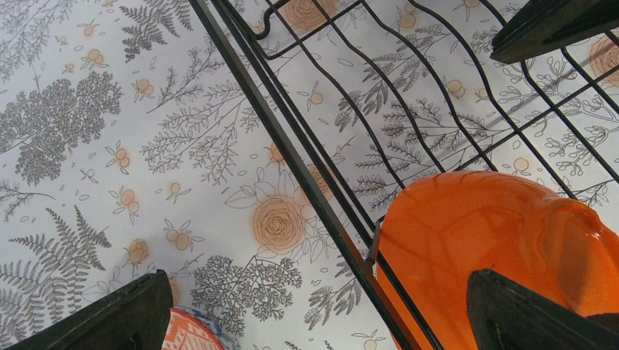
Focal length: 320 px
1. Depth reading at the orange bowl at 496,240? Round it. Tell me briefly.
It's about 0.12 m away.
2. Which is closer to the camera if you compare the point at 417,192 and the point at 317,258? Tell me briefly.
Closer: the point at 417,192
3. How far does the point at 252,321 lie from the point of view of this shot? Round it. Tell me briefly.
Looks like 0.23 m.
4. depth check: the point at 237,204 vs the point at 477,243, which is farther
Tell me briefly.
The point at 237,204 is deeper.
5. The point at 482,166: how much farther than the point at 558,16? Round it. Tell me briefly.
Roughly 0.12 m.
